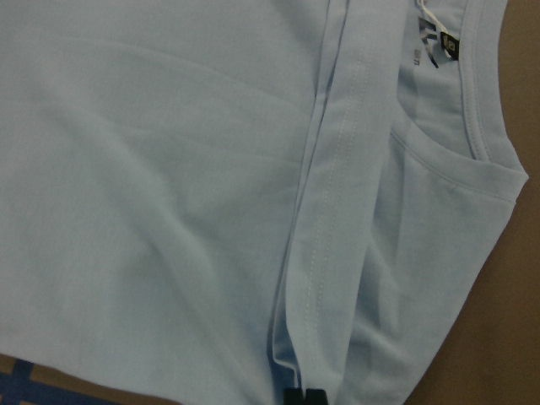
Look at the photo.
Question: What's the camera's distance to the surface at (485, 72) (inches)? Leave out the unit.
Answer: 10

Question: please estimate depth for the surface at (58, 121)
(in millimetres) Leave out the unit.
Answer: 236

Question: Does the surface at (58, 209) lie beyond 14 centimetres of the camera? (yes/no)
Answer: Yes

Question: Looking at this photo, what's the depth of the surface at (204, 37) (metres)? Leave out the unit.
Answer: 0.25

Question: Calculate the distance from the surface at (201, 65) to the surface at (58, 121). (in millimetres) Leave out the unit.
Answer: 93

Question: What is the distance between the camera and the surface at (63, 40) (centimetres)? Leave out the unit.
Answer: 25

